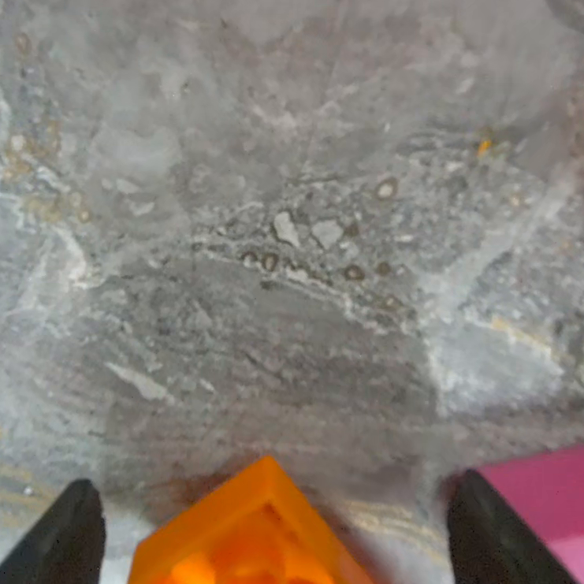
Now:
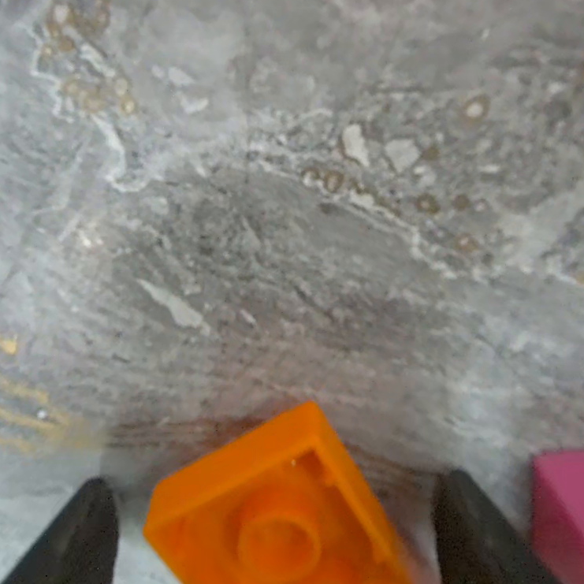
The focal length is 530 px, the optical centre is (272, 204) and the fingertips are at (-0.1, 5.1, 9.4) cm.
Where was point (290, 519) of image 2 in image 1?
[257, 565]
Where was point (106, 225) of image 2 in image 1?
[72, 318]
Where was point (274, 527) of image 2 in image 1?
[244, 574]
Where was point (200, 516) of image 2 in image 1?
[178, 570]
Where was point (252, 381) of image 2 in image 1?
[216, 441]
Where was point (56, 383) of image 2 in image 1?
[39, 461]
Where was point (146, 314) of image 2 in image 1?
[115, 392]
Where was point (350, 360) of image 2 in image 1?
[302, 414]
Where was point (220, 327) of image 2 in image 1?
[183, 397]
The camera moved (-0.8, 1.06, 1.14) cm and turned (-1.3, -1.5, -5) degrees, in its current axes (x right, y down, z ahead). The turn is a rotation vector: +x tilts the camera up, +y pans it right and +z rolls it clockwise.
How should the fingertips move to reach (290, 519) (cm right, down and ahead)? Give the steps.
In image 1: (257, 565)
Lens distortion: small
Corrected for the turn = (257, 565) rotated by (1.3, 1.5, 5) degrees = (241, 545)
Shift in x = 241 − 290 = -49 px
Pixels from centre = 241 − 272 = -31 px
Depth = (focal length × move right − pixels from centre × move ahead) ÷ shift = (530 × (-0.8) − (-31) × 1.14) ÷ (-49) = (-424 − (-35.34)) ÷ (-49) = -388.66 ÷ (-49) = 7.9 cm
Right of the camera ≈ 0.3 cm
Down from the camera ≈ 4.4 cm
From the fingertips = (right, down, depth) − fingertips = (0.3, 4.4, 7.9) − (-0.1, 5.1, 9.4) = (0.4, -0.7, -1.5) cm
Between the fingers? maybe
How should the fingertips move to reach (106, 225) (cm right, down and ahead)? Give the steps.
In image 1: (72, 318)
Lens distortion: small, but non-square pixels can throw off triangulation
Estimated depth ≈ 8.4 cm
Right of the camera = (x − centre x) × depth ÷ focal length = (106 − 272) × 8.4 ÷ 530 = -2.6 cm
Down from the camera = (y − centre y) × depth ÷ focal length = (225 − 204) × 8.4 ÷ 530 = 0.3 cm
From the fingertips = (right, down, depth) − fingertips = (-2.6, 0.3, 8.4) − (-0.1, 5.1, 9.4) = (-2.5, -4.8, -1.0) cm
Between the fingers? no
